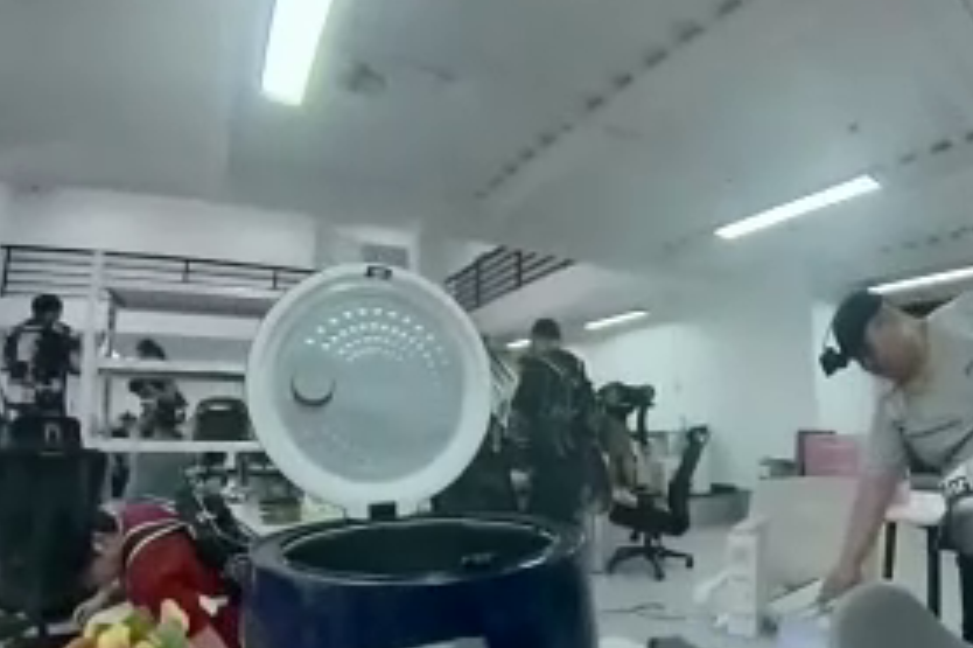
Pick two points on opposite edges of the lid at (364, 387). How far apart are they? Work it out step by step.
True size ~ 26.8 cm
Opposite edges: (246, 387), (491, 387)
Apparent size = 491 - 246 = 245 px
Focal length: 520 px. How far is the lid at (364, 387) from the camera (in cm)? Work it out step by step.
Distance = focal length * true size / apparent size = 520 * 26.8 / 245 = 56.9 cm
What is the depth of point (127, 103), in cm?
209.6
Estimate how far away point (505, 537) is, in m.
0.494
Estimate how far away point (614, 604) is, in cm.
293.9
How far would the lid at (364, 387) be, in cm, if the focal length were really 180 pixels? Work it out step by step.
Distance = focal length * true size / apparent size = 180 * 26.8 / 245 = 19.7 cm
